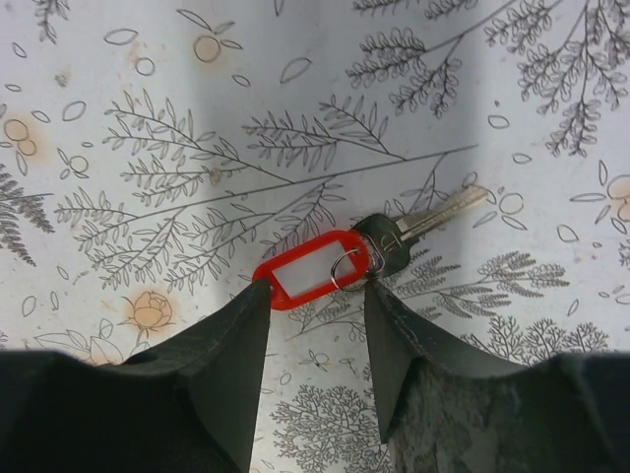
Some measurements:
What's the horizontal offset of the red-tagged key from the tool tip in this view? That's 0.3 inches left.
Tell me how far into the scene the red-tagged key sits, measured from the camera. Around 5.9 inches.
